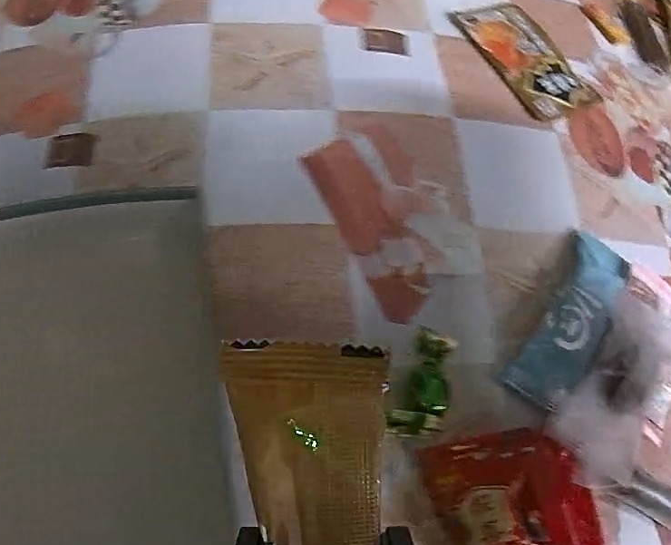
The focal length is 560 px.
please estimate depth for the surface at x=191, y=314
Around 0.236 metres.
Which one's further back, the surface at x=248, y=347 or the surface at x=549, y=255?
The surface at x=549, y=255.
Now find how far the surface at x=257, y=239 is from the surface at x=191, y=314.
Around 0.046 metres.
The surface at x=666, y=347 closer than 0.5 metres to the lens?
Yes.
